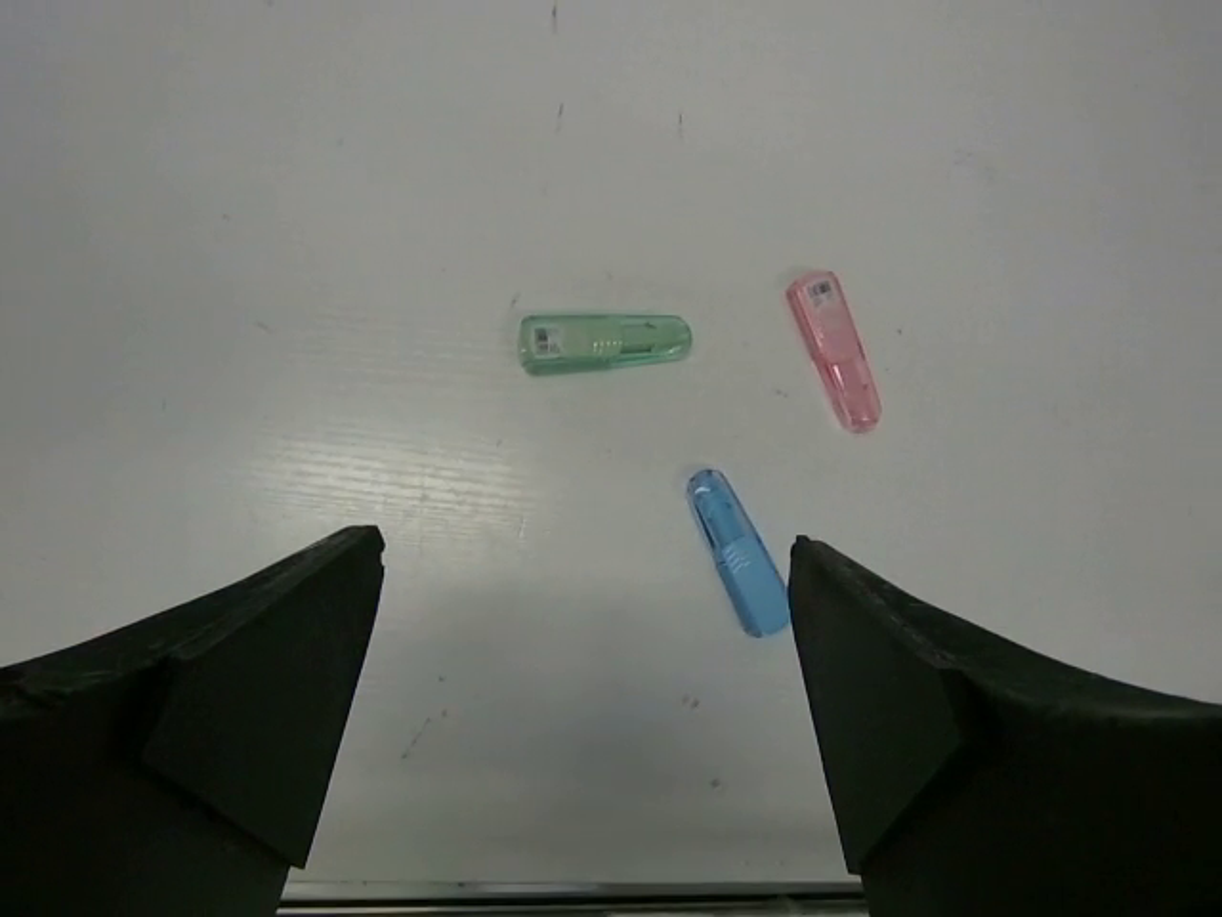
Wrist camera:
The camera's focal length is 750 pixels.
What does the blue pen measure across (centimetres)? -> 2.4 cm
From where this photo was taken, how far away is the blue pen (centimetres)? -> 35.8 cm
Sanity check: how long is the blue pen really (centimetres)? -> 8.4 cm
